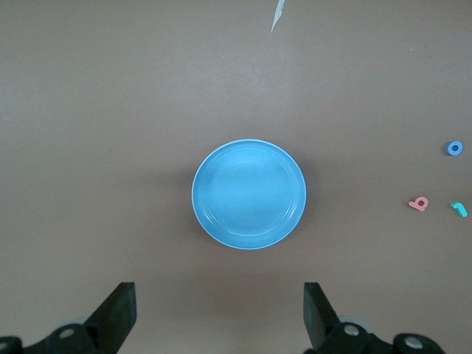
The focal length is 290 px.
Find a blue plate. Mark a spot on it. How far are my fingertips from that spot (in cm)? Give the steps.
Where the fingertips would meet: pixel (220, 288), depth ≈ 16.4 cm
Blue plate: pixel (248, 188), depth ≈ 51.1 cm
Ahead = object depth - fingertip depth = 51.1 - 16.4 = 34.7 cm
Right of the fingertips ≈ 2.8 cm
Down from the fingertips ≈ -4.8 cm
Straight-line distance = √(ahead² + right² + down²) = √(34.7² + 2.8² + (-4.8)²) = 35.1 cm
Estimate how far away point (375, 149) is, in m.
0.50
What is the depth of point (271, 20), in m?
0.46
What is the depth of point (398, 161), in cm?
50.3
